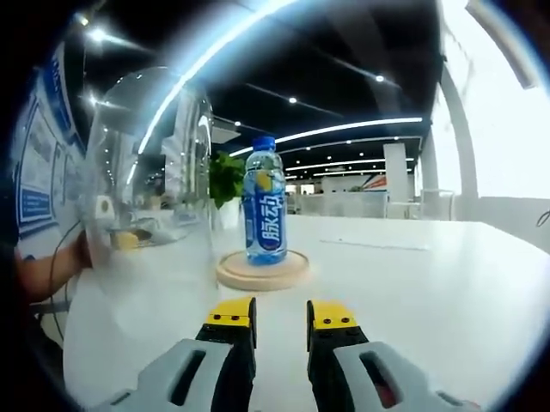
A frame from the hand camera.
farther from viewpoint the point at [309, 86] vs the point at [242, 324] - the point at [309, 86]
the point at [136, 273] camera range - 24.3 cm
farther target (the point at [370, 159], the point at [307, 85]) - the point at [370, 159]
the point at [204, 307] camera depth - 17.5 cm
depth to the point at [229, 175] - 64.0 cm
